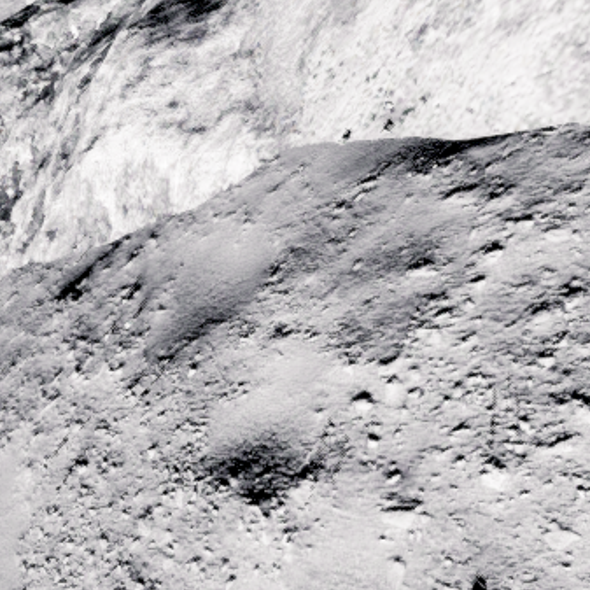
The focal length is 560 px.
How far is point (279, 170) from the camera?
397 cm

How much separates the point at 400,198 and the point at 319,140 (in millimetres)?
1010

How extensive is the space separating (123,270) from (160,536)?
8.19 ft

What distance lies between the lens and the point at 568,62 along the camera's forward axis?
282cm

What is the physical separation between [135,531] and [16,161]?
5.95 m

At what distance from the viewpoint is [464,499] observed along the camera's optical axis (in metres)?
1.97

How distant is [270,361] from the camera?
2915mm

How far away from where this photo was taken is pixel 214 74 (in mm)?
4973

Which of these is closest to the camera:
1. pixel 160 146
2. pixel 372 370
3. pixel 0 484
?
pixel 372 370

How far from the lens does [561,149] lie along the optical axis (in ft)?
8.80

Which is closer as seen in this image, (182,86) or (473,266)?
(473,266)

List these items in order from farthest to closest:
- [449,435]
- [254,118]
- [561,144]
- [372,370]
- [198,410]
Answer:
[254,118] → [198,410] → [561,144] → [372,370] → [449,435]

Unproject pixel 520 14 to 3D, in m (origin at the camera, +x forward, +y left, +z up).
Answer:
(3.06, -1.07, 1.32)

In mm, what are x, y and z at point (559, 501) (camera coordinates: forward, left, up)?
(1805, -853, -681)

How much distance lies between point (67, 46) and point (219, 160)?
16.0ft

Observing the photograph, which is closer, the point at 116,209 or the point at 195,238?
the point at 195,238

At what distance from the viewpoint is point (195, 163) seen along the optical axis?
179 inches

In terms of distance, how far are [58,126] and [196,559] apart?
592 centimetres

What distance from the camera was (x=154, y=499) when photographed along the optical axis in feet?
9.23

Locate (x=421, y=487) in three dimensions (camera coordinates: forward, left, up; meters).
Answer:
(2.08, -0.47, -0.74)

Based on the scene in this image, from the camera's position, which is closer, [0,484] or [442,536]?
[442,536]

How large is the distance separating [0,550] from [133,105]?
388cm

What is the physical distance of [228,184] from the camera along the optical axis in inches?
169
